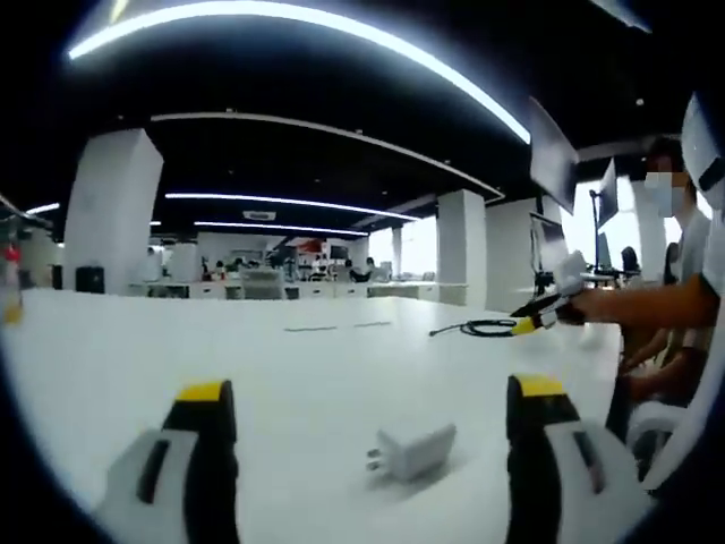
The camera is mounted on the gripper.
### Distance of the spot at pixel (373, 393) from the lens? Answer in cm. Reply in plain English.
Seen from the camera, the spot at pixel (373, 393) lies at a depth of 25.1 cm.

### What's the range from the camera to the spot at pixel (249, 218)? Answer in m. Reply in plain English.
The z-distance from the camera to the spot at pixel (249, 218) is 5.555 m.

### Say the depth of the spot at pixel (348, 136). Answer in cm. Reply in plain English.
From the lens, the spot at pixel (348, 136) is about 281.2 cm away.

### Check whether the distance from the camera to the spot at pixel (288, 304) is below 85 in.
Yes

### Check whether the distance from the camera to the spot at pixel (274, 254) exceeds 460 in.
No

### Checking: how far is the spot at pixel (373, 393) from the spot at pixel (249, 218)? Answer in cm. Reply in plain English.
A string stretched from the spot at pixel (373, 393) to the spot at pixel (249, 218) would measure 629.3 cm.

